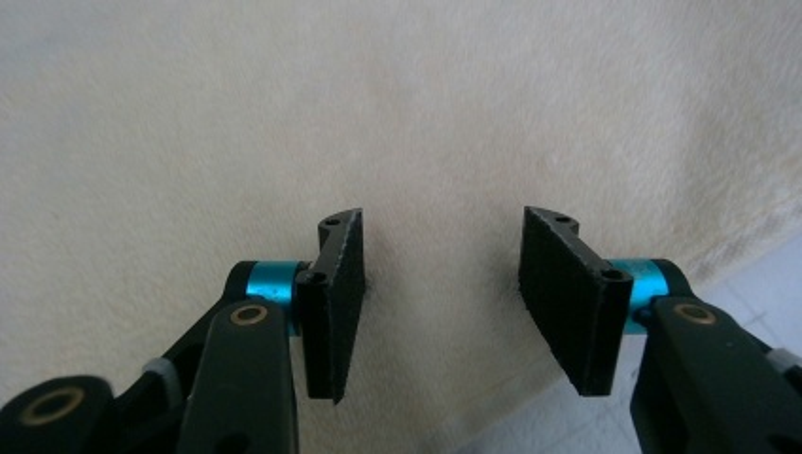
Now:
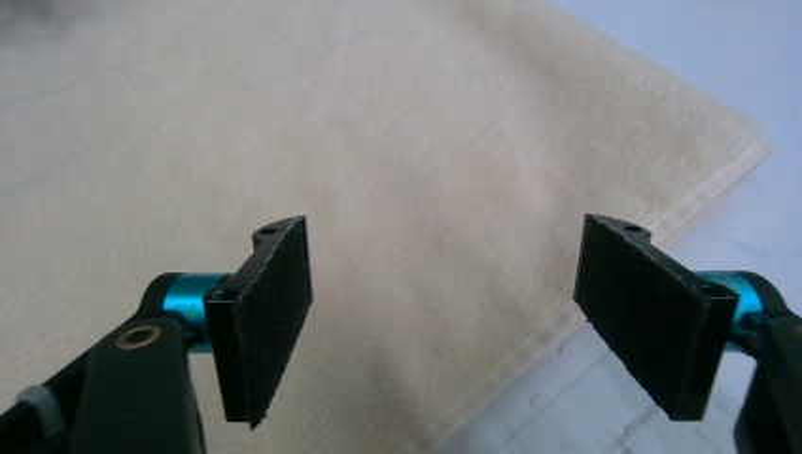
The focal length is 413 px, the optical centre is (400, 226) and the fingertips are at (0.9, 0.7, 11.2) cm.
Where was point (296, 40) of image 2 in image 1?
out of view
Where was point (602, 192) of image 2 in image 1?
[773, 117]
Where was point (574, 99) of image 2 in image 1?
[734, 3]
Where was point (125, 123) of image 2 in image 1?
out of view
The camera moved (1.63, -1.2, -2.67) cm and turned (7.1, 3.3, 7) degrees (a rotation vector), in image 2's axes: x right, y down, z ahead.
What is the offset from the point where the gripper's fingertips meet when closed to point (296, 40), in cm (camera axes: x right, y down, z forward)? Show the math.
Match in image 1: out of view, so can't triangulate
Depth ≈ 22.9 cm
Right of the camera = (x - centre x) × depth / focal length = (296 - 400) × 22.9 / 413 = -5.8 cm
Down from the camera = (y - centre y) × depth / focal length = (40 - 226) × 22.9 / 413 = -10.3 cm
Offset = (right, down, depth) - fingertips = (-5.8, -10.3, 22.9) - (0.9, 0.7, 11.2) = (-6.7, -11.0, 11.7) cm
Between the fingers? no
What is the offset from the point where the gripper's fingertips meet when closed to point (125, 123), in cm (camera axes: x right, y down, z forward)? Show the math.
Match in image 1: out of view, so can't triangulate
Depth ≈ 20.4 cm
Right of the camera = (x - centre x) × depth / focal length = (125 - 400) × 20.4 / 413 = -13.6 cm
Down from the camera = (y - centre y) × depth / focal length = (123 - 226) × 20.4 / 413 = -5.1 cm
Offset = (right, down, depth) - fingertips = (-13.6, -5.1, 20.4) - (0.9, 0.7, 11.2) = (-14.5, -5.8, 9.2) cm
Between the fingers? no
